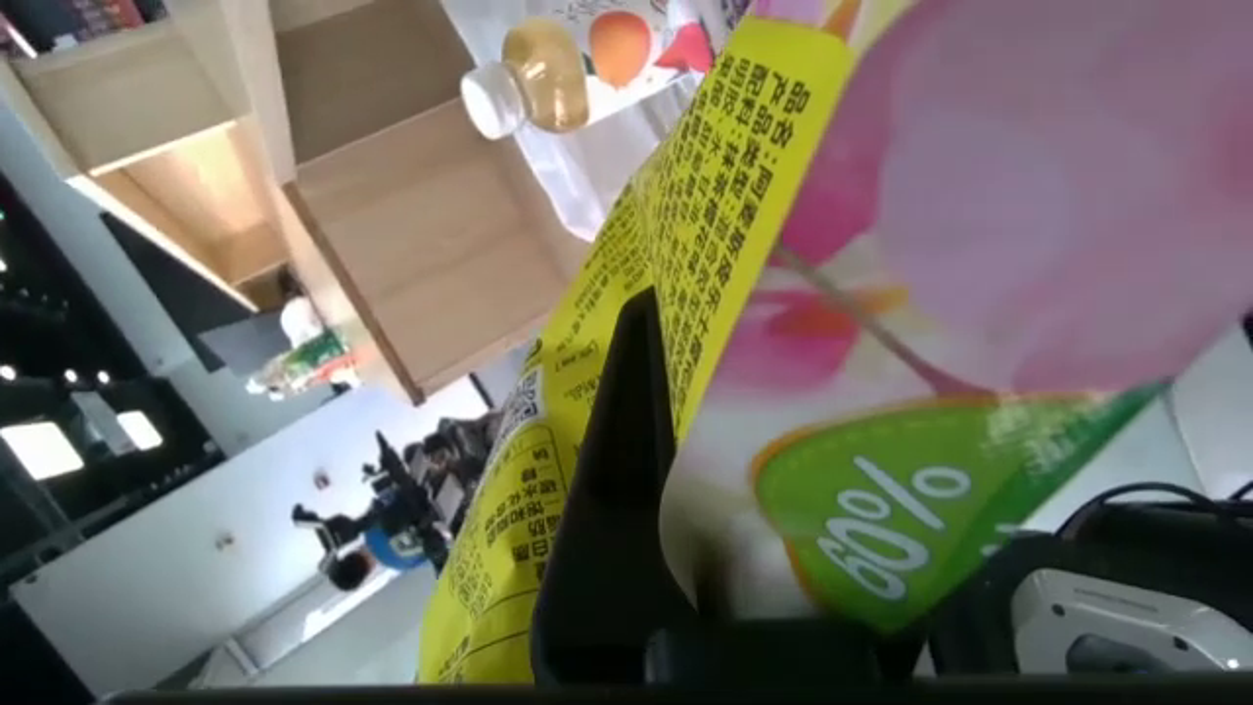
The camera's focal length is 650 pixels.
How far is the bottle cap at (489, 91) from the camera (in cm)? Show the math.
Actual size: about 3.9 cm
Edge pixels: (477, 67), (510, 132)
Size in pixels = sqrt((510 - 477)^2 + (132 - 67)^2) = 73 px
Distance from the camera = focal length * actual size / size in pixels = 650 * 3.9 / 73 = 34.7 cm
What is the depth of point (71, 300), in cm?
490.3
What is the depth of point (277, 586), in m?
4.37
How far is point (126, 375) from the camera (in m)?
5.04
